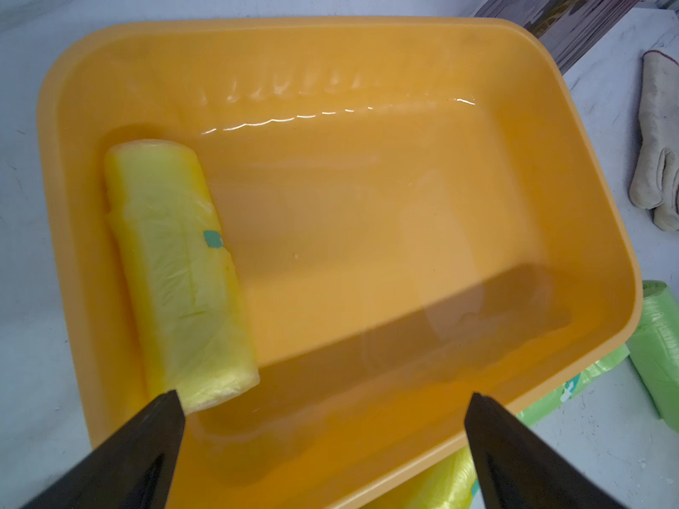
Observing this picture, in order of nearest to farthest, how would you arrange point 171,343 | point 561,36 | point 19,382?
point 171,343
point 19,382
point 561,36

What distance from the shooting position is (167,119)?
0.632ft

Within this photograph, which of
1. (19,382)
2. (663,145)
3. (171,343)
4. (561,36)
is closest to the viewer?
(171,343)

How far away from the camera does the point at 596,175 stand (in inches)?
9.06

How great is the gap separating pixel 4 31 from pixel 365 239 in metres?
0.286

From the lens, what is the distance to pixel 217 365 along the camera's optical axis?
0.143 metres

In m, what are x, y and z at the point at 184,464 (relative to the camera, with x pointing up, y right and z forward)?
(-0.108, -0.085, 0.157)

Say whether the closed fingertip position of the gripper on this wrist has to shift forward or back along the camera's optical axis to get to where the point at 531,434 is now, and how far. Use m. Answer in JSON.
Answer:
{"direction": "back", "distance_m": 0.019}

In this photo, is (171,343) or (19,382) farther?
(19,382)

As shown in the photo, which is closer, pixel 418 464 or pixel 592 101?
pixel 418 464

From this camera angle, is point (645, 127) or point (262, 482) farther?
point (645, 127)

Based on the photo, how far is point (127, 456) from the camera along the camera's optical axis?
0.229ft

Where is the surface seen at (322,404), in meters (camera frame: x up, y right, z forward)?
(-0.098, -0.012, 0.200)

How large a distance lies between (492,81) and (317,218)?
0.203 m

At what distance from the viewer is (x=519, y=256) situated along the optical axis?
27.5 cm

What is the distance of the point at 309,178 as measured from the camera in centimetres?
22.9

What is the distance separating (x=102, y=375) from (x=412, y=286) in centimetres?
20.0

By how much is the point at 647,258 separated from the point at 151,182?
0.494m

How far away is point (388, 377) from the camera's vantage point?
8.50 inches

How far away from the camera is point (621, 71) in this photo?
38.9 centimetres

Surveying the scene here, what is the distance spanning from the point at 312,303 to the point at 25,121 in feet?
0.730

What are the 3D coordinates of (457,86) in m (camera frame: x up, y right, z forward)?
(0.145, 0.109, 0.262)

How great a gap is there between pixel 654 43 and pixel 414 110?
464mm

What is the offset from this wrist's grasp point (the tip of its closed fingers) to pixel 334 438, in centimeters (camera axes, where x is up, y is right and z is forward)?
(-5.8, -0.2, 8.3)

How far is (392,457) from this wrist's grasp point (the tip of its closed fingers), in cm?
7.8

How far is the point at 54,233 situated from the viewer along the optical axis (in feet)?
0.397

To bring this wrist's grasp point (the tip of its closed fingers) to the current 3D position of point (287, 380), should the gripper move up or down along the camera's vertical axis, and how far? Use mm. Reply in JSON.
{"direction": "down", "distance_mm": 32}
